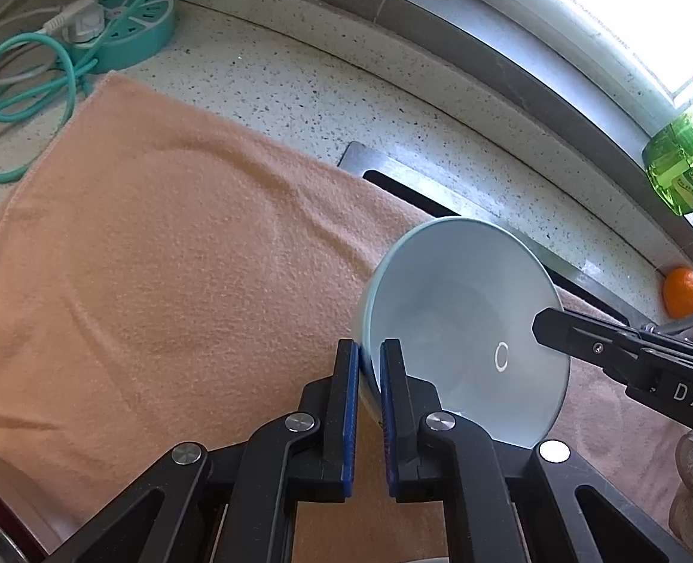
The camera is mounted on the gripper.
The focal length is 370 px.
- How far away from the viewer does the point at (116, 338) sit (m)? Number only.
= 0.154
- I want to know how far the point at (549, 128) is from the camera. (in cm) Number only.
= 30.7
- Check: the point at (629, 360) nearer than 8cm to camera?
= No.
